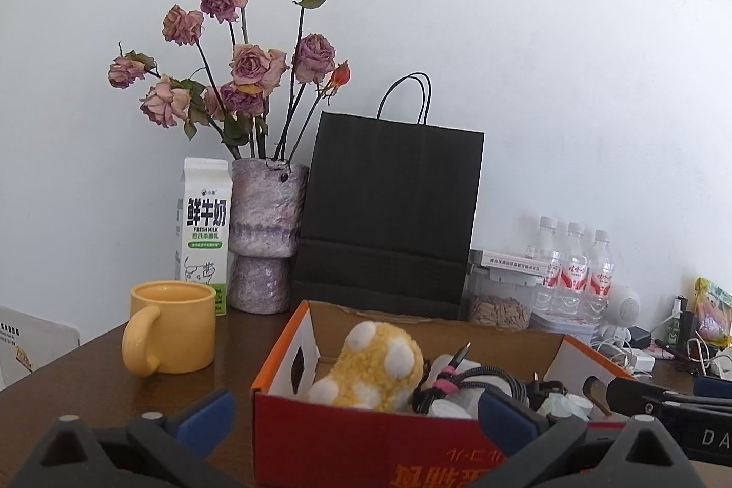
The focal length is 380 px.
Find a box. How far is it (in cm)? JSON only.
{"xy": [400, 447], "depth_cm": 21.3}
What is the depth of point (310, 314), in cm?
43.0
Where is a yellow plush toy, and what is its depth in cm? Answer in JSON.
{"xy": [376, 365], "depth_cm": 25.4}
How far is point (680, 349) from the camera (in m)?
0.61
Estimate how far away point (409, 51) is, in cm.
59.8
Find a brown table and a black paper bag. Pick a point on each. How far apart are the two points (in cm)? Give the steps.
Brown table: pixel (77, 400), depth ≈ 26.5 cm
Black paper bag: pixel (384, 221), depth ≈ 56.1 cm
Difference across the image ≈ 35.4 cm
Depth difference = 56.1 - 26.5 = 29.6 cm
Distance = √(difference across the image² + depth difference²) = √(35.4² + 29.6²) = 46.1 cm
